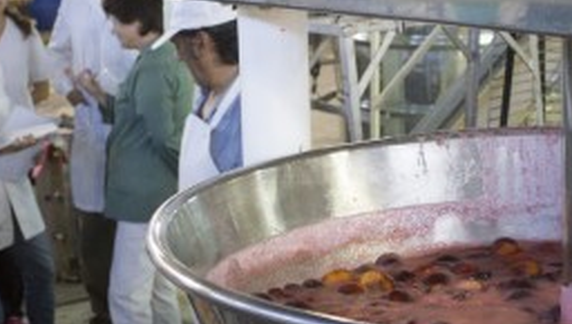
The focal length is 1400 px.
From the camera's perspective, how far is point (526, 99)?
704 cm

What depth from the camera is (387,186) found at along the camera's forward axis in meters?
1.61

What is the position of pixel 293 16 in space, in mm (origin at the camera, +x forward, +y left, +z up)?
(2116, -12, 219)

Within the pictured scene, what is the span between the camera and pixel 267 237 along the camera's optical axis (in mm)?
1488

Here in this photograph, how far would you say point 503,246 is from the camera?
5.13 feet

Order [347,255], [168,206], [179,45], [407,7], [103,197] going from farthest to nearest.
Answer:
[103,197], [179,45], [347,255], [168,206], [407,7]

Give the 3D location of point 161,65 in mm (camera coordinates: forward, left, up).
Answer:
(3989, 353, 274)

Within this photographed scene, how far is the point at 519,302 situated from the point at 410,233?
0.29 m

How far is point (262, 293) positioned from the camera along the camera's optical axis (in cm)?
143

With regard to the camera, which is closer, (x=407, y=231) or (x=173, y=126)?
(x=407, y=231)

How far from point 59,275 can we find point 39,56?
3.24ft

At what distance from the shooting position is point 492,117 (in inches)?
267

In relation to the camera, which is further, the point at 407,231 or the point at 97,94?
the point at 97,94

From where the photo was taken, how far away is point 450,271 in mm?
1471

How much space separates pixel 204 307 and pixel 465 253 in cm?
53

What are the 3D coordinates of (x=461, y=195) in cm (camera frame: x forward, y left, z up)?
(163, -20, -4)

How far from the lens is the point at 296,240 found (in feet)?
5.01

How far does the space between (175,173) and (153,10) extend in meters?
0.48

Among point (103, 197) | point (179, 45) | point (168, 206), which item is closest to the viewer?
point (168, 206)

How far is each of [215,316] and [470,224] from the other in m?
0.60

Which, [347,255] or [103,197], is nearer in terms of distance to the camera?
[347,255]

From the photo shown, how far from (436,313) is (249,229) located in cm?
24

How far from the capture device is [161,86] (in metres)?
3.97
